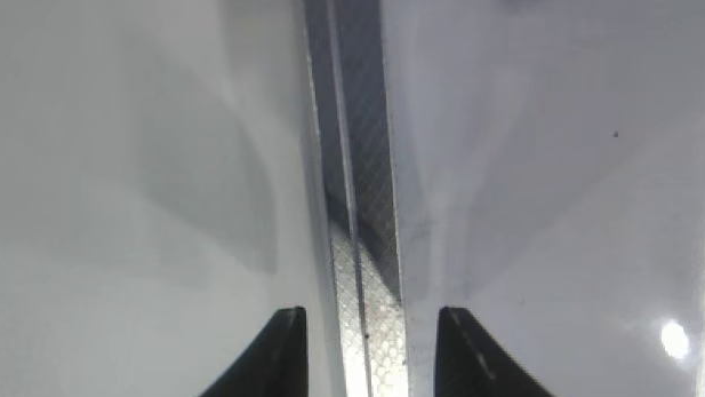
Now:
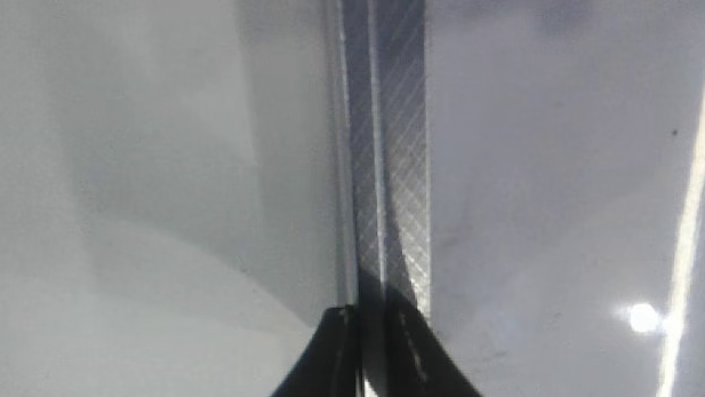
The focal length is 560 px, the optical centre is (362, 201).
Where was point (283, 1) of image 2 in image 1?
[264, 31]
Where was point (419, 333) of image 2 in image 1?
on the gripper
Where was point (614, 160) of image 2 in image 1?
[558, 162]
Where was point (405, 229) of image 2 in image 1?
[373, 225]
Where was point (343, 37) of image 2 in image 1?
[314, 59]
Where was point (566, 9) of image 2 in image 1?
[504, 32]
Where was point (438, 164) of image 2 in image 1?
[401, 166]
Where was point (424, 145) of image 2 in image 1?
[388, 150]
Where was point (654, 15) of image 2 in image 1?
[583, 35]
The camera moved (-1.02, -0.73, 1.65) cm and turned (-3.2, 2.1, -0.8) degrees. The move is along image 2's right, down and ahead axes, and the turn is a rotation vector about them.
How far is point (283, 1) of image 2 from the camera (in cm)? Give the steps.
Same point in image 1: (264, 31)
Lens distortion: small
With the camera's turn undone = (264, 31) rotated by (3.2, -2.1, 0.8) degrees = (243, -7)
Shift in x = 243 - 283 = -40 px
Pixels from centre = 243 - 362 = -119 px
Depth = (focal length * move right - pixels from centre * move ahead) / shift = (560 * (-1.02) - (-119) * 1.65) / (-40) = (-571.2 - (-196.35)) / (-40) = -374.85 / (-40) = 9.4 cm
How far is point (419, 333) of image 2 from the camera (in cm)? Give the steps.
Same point in image 1: it moves with the camera, so can't triangulate
Depth ~ 10.3 cm
